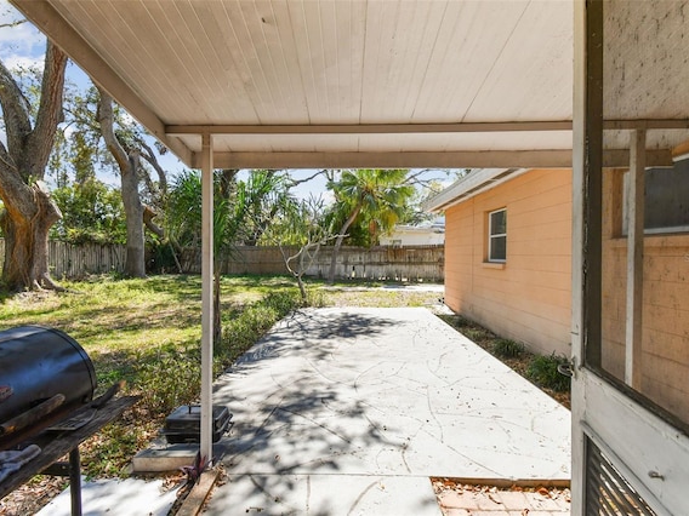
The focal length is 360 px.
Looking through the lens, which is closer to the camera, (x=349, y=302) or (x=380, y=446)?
(x=380, y=446)

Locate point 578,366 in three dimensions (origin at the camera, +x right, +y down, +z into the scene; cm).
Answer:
(80, 37, 124)

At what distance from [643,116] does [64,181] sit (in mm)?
26599

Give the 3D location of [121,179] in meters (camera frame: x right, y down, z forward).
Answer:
(-9.08, -3.18, 14.56)

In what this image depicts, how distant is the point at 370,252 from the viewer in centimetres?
1675

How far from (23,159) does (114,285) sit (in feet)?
14.6

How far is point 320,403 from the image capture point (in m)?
3.38

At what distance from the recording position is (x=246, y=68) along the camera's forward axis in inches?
71.2

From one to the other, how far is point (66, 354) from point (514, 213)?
5.85 metres

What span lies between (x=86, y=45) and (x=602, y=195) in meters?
2.19

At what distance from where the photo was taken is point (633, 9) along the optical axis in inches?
41.9

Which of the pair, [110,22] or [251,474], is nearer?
[110,22]

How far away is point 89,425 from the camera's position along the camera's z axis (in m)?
1.48

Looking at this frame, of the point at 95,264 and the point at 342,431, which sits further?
the point at 95,264

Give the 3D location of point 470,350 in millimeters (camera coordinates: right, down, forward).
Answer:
(1782, 1320, 5142)

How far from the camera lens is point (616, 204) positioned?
1175 mm

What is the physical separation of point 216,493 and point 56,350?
1.22 metres

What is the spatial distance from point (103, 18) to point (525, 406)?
3.96 meters

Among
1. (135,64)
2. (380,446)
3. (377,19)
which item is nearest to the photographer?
(377,19)

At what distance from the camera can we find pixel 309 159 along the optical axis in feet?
9.96

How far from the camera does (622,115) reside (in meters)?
1.14

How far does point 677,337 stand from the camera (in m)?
0.96

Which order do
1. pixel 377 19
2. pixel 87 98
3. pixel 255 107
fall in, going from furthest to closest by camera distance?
pixel 87 98 → pixel 255 107 → pixel 377 19
